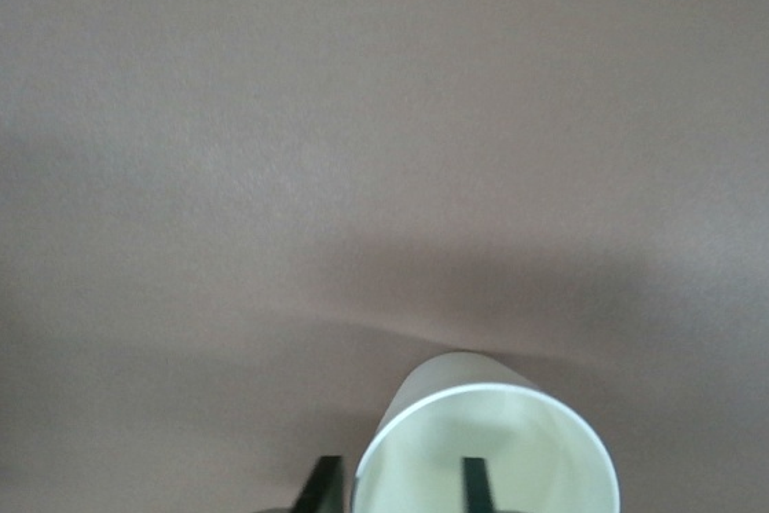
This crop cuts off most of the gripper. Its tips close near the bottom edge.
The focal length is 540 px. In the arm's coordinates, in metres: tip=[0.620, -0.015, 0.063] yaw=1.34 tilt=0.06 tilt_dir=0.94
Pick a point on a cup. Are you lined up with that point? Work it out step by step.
Cup: at (461, 405)
Spot straight below the gripper: (401, 444)
Error right in the picture ≈ 0.025 m
Error up in the picture ≈ 0.012 m
Picture right, in the arm's axes = (cos(yaw), sin(yaw)) = (cos(1.34), sin(1.34)) = (0.229, 0.973)
Picture up, in the arm's axes = (-sin(yaw), cos(yaw)) = (-0.973, 0.229)
Move = error right × picture right + error up × picture up = 0.025 × (0.229, 0.973) + 0.012 × (-0.973, 0.229) = (-0.006, 0.027) m
Goal = tip + move = (0.620, -0.015) + (-0.006, 0.027) = (0.614, 0.012) m
Length of the move = √((-0.006)² + 0.027²) = 0.028 m
Lined up (within 0.02 m)? 0.028 ≥ 0.02, so no
